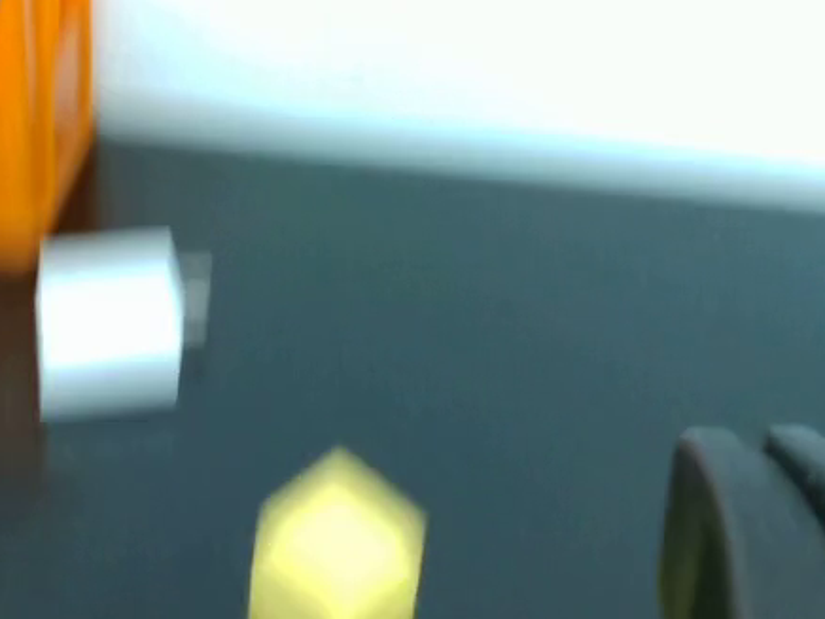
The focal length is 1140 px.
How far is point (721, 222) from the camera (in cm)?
58.3
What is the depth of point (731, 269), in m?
0.548
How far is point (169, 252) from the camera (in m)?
0.520
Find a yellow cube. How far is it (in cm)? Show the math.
Pixel: (335, 566)
Edges: (257, 537), (421, 555)
Apparent span = √((421 - 257)² + (555 - 537)²) = 165 px
Physical span ≈ 4.8 cm
Distance from the camera = focal length · physical span / apparent span = 1140 · 4.8 / 165 = 33.2 cm
